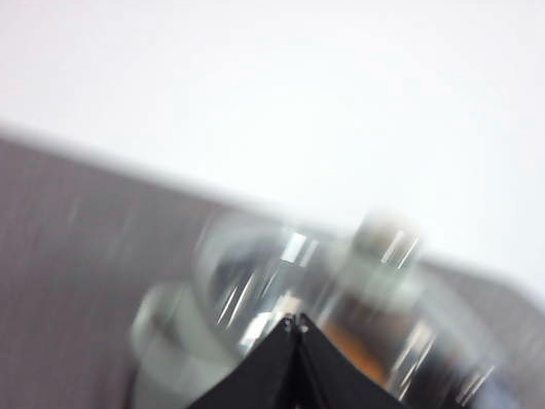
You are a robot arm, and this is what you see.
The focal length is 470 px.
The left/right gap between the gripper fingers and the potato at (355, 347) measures 5.0 cm to the right.
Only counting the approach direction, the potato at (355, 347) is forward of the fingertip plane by 21.8 cm.
